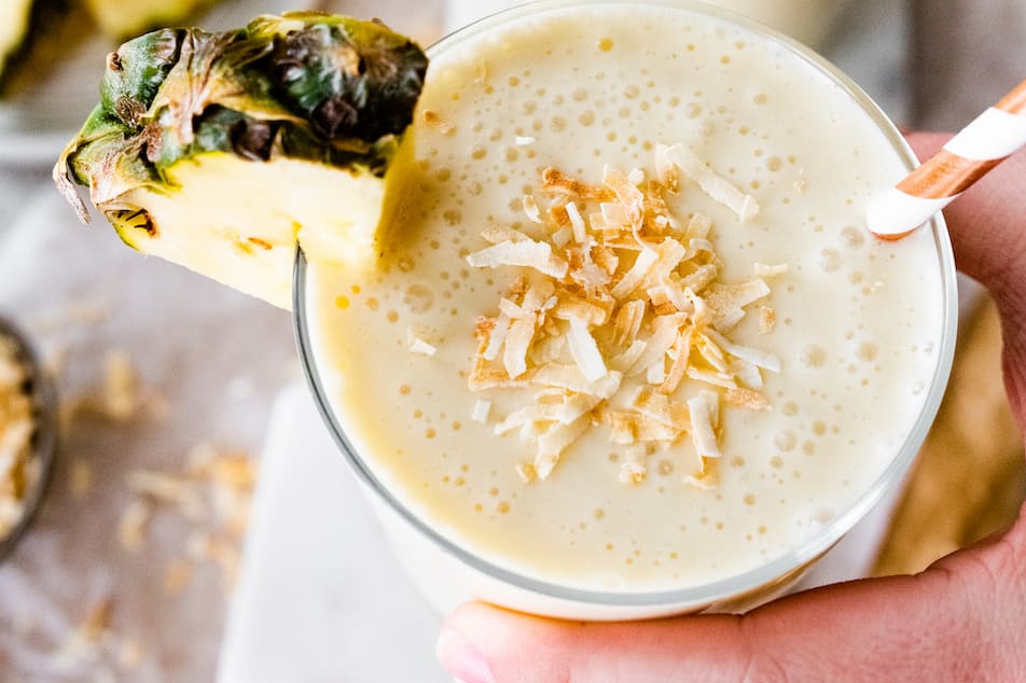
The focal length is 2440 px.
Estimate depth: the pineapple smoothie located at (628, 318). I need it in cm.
31.8cm
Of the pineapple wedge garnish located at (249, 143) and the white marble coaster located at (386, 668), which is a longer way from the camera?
the white marble coaster
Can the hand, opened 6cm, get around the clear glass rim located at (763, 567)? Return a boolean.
false
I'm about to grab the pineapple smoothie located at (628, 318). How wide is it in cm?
8.8cm
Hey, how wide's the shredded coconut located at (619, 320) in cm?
4.3cm
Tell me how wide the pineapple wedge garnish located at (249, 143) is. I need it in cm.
4.5cm
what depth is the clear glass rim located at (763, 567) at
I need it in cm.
31.2cm
